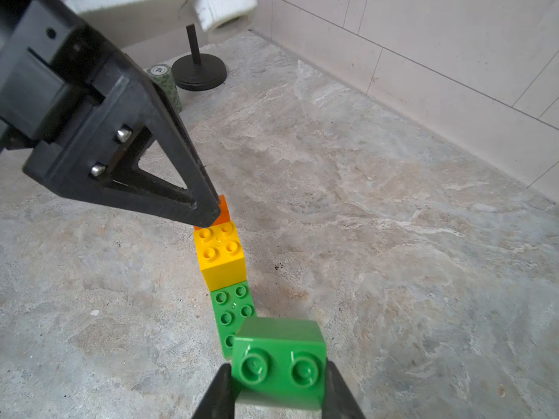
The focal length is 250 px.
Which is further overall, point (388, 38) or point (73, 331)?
point (388, 38)

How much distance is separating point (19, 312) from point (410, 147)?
62.1 cm

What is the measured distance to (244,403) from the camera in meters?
0.085

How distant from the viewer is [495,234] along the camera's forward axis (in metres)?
0.380

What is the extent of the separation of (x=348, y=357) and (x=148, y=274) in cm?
25.8

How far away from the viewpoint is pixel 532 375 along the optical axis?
10.73 inches

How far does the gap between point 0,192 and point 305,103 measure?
21.28 inches

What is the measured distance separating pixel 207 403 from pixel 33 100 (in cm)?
12.9

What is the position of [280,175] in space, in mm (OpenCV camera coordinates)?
(0, -50, 427)

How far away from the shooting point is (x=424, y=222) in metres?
0.385

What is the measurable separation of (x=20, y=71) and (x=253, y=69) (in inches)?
22.96

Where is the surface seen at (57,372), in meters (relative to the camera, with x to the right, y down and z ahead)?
(-0.232, 0.159, 0.246)

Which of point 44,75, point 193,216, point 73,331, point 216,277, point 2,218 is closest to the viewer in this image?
point 44,75

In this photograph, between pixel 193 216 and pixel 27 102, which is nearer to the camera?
pixel 27 102

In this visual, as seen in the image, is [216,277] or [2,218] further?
[2,218]

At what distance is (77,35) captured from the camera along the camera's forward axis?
0.106 meters

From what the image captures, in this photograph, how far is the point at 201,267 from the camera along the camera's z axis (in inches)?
7.01

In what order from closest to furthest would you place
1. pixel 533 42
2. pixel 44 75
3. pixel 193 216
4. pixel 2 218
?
pixel 44 75 → pixel 193 216 → pixel 2 218 → pixel 533 42

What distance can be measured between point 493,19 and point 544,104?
5.31 inches

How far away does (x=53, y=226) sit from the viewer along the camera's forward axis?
350 millimetres

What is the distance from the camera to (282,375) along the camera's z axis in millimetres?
84

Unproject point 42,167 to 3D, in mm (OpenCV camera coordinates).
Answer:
(-113, -18, 119)

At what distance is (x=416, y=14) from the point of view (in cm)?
46.2
